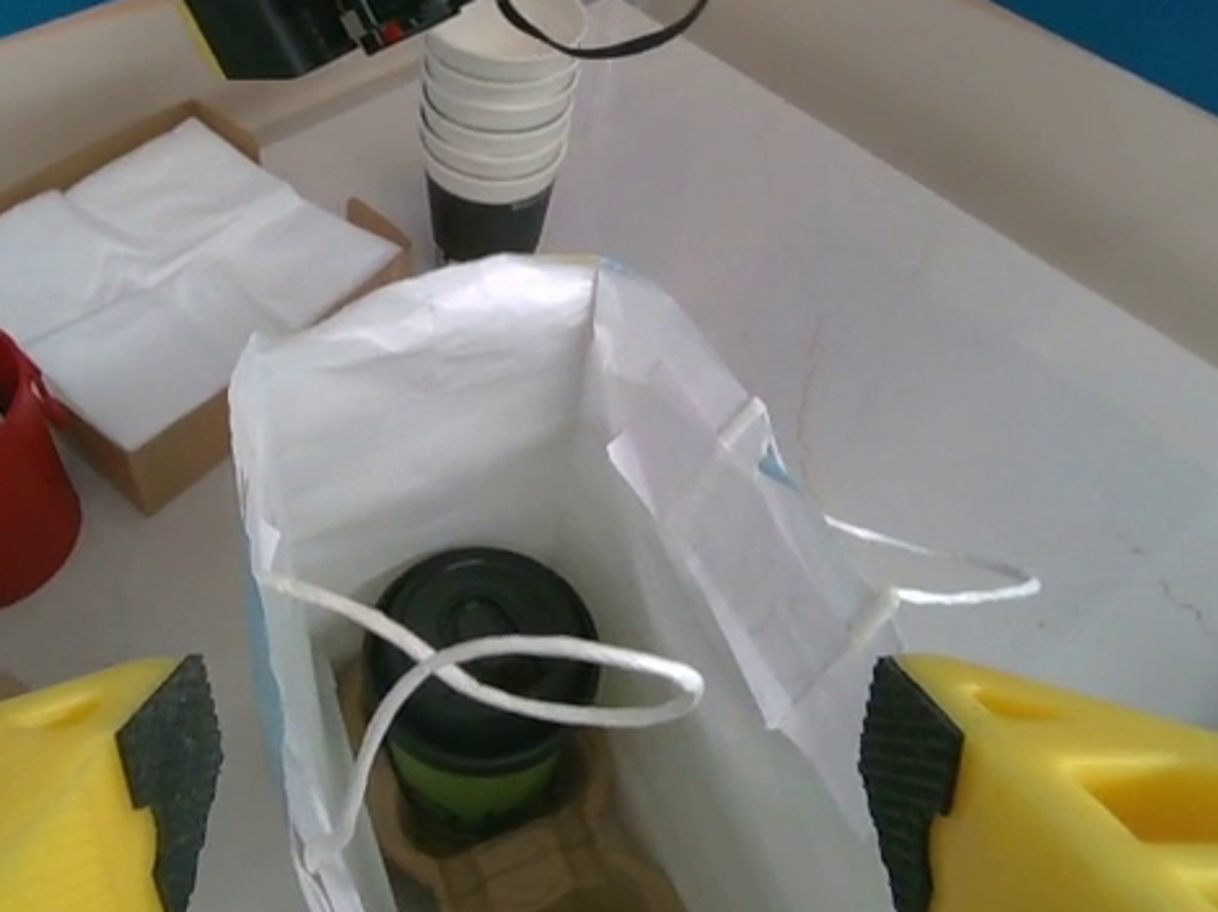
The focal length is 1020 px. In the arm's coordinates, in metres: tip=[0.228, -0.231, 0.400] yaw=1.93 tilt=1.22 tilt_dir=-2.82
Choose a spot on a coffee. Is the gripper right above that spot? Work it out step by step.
Coffee: pixel (480, 599)
Going straight down, the gripper lands: below the picture
Offset right in the picture: about 0.003 m
Offset up in the picture: about 0.154 m
Picture right, in the arm's axes = (cos(yaw), sin(yaw)) = (cos(1.93), sin(1.93)) = (-0.352, 0.936)
Picture up, in the arm's axes = (-sin(yaw), cos(yaw)) = (-0.936, -0.352)
Move = offset right * picture right + offset up * picture up = 0.003 * (-0.352, 0.936) + 0.154 * (-0.936, -0.352) = (-0.145, -0.051) m
Target = tip + move = (0.228, -0.231) + (-0.145, -0.051) = (0.083, -0.282) m
Distance to move = sqrt((-0.145)^2 + (-0.051)^2) = 0.154 m
Lined up (within 0.02 m)? 0.154 >= 0.02, so no
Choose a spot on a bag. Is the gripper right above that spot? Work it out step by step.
Bag: pixel (444, 410)
Going straight down, the gripper lands: below the picture
Offset right in the picture: about -0.013 m
Offset up in the picture: about 0.178 m
Picture right, in the arm's axes = (cos(yaw), sin(yaw)) = (cos(1.93), sin(1.93)) = (-0.352, 0.936)
Picture up, in the arm's axes = (-sin(yaw), cos(yaw)) = (-0.936, -0.352)
Move = offset right * picture right + offset up * picture up = -0.013 * (-0.352, 0.936) + 0.178 * (-0.936, -0.352) = (-0.162, -0.075) m
Target = tip + move = (0.228, -0.231) + (-0.162, -0.075) = (0.066, -0.306) m
Distance to move = sqrt((-0.162)^2 + (-0.075)^2) = 0.179 m
Lined up (within 0.02 m)? 0.179 >= 0.02, so no
